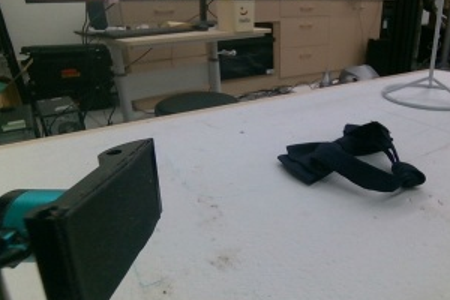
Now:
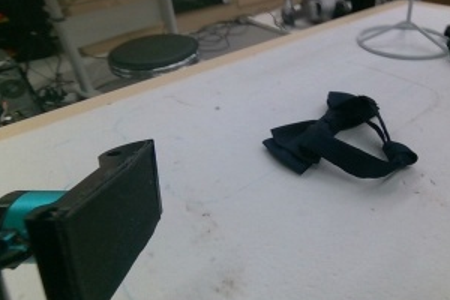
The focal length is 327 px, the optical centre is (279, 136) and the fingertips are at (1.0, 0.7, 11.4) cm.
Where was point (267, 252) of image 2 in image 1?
[265, 240]
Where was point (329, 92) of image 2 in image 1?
[346, 124]
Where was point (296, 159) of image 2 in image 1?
[306, 171]
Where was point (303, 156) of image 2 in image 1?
[313, 169]
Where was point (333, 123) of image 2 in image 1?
[346, 145]
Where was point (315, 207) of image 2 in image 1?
[319, 211]
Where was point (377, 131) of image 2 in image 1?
[387, 155]
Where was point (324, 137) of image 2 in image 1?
[335, 151]
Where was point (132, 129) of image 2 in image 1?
[162, 142]
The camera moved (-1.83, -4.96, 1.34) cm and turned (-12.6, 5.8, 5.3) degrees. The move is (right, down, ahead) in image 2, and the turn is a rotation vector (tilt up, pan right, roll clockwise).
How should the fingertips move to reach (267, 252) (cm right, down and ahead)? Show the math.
In image 1: (265, 240)
Lens distortion: small
With the camera's turn undone = (265, 240) rotated by (12.6, -5.8, -5.3) degrees = (239, 168)
Parallax in y = 168 - 252 = -84 px
Pixels from centre = 168 - 136 = 32 px
Depth = (focal length * move down - pixels from centre * move ahead) / parallax = (327 * (-4.96) - 32 * 1.34) / (-84) = (-1621.92 - 42.88) / (-84) = -1664.8 / (-84) = 19.8 cm
Right of the camera = (x - centre x) * depth / focal length = (267 - 279) * 19.8 / 327 = -0.7 cm
Down from the camera = (y - centre y) * depth / focal length = (252 - 136) * 19.8 / 327 = 7.0 cm
From the fingertips = (right, down, depth) - fingertips = (-0.7, 7.0, 19.8) - (1.0, 0.7, 11.4) = (-1.7, 6.3, 8.4) cm
Is that point where the fingertips would close? no
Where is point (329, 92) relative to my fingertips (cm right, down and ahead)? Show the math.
In image 1: (346, 124)
Lens distortion: small
With the camera's turn undone = (346, 124) rotated by (12.6, -5.8, -5.3) degrees = (309, 46)
Parallax in y = 46 - 92 = -46 px
Pixels from centre = 46 - 136 = -90 px
Depth = (focal length * move down - pixels from centre * move ahead) / parallax = (327 * (-4.96) - (-90) * 1.34) / (-46) = (-1621.92 - (-120.6)) / (-46) = -1501.32 / (-46) = 32.6 cm
Right of the camera = (x - centre x) * depth / focal length = (329 - 279) * 32.6 / 327 = 5.0 cm
Down from the camera = (y - centre y) * depth / focal length = (92 - 136) * 32.6 / 327 = -4.4 cm
From the fingertips = (right, down, depth) - fingertips = (5.0, -4.4, 32.6) - (1.0, 0.7, 11.4) = (4.0, -5.1, 21.2) cm
Is that point where the fingertips would close? no
